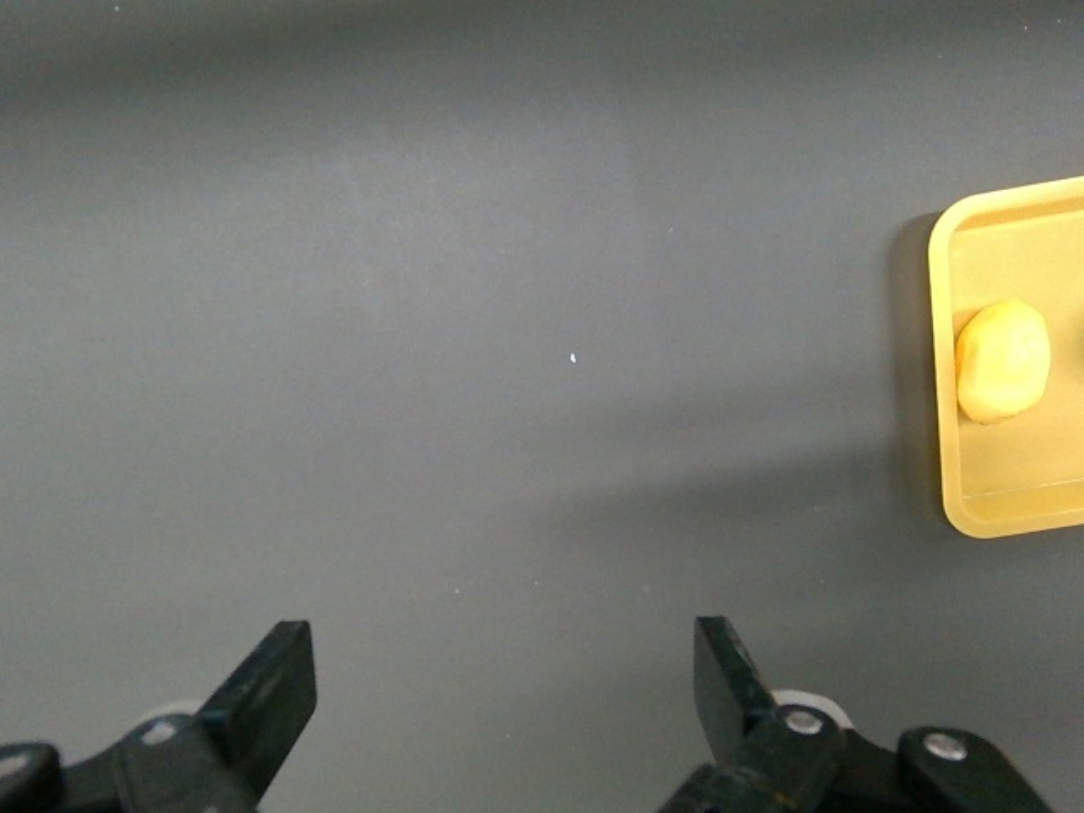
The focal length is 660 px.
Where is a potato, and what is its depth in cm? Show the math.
Location: (1003, 359)
Opposite edges: (1000, 303), (1006, 418)
Size in pixels = √((1006 - 1000)² + (418 - 303)²) = 115 px
True size ≈ 8.4 cm
Distance from the camera = focal length · true size / size in pixels = 660 · 8.4 / 115 = 48.2 cm
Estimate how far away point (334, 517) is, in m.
0.540
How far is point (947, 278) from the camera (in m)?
0.474
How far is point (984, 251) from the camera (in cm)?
49.5
